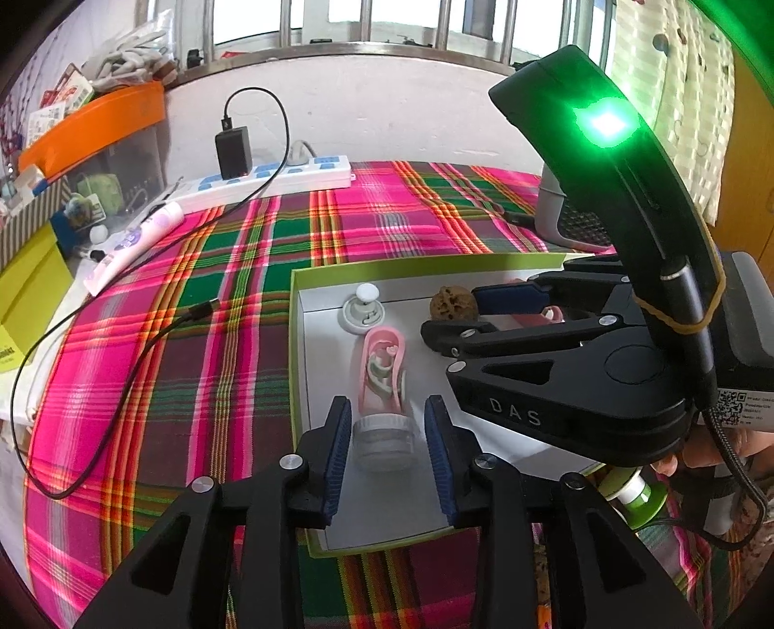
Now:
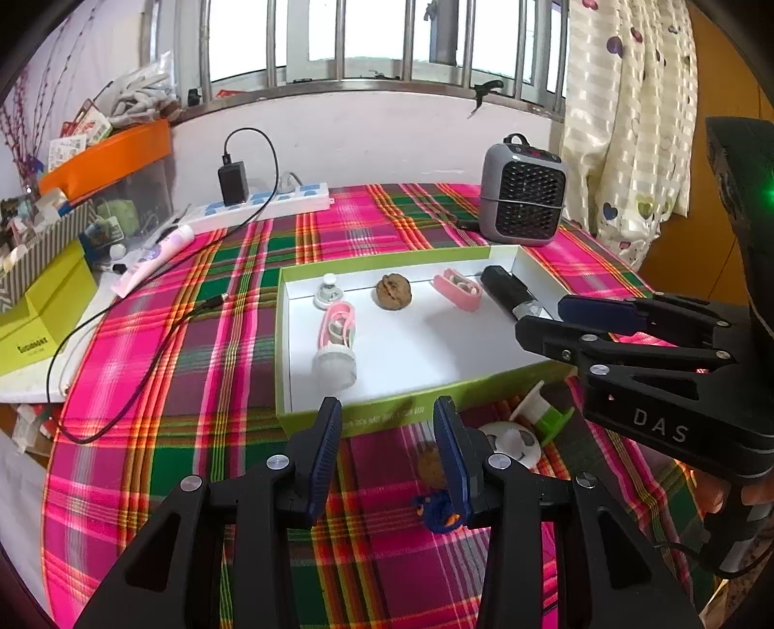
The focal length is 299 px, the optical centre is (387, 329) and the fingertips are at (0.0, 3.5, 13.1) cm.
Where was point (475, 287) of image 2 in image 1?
[550, 309]
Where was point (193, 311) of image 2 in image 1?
[173, 322]
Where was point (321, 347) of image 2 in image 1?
[362, 406]
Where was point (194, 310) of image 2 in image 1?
[175, 321]
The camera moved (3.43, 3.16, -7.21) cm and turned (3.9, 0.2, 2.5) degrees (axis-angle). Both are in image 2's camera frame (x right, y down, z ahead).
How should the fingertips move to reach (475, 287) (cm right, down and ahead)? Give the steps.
Same point in image 1: (550, 309)
Lens distortion: too large to triangulate
Depth by eye ~ 25.8 cm
Right of the camera ~ 7.9 cm
Down from the camera ~ -3.7 cm
From the fingertips = (right, down, depth) - fingertips = (7.9, -3.7, 25.8) - (0.0, 3.5, 13.1) = (7.9, -7.2, 12.7) cm
If I closed now, would that point be between the fingertips? no
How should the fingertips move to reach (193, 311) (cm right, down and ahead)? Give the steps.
Same point in image 1: (173, 322)
Lens distortion: too large to triangulate
Depth by eye ~ 23.7 cm
Right of the camera ~ -18.2 cm
Down from the camera ~ -1.7 cm
From the fingertips = (right, down, depth) - fingertips = (-18.2, -1.7, 23.7) - (0.0, 3.5, 13.1) = (-18.2, -5.2, 10.6) cm
If I closed now, would that point be between the fingertips? no
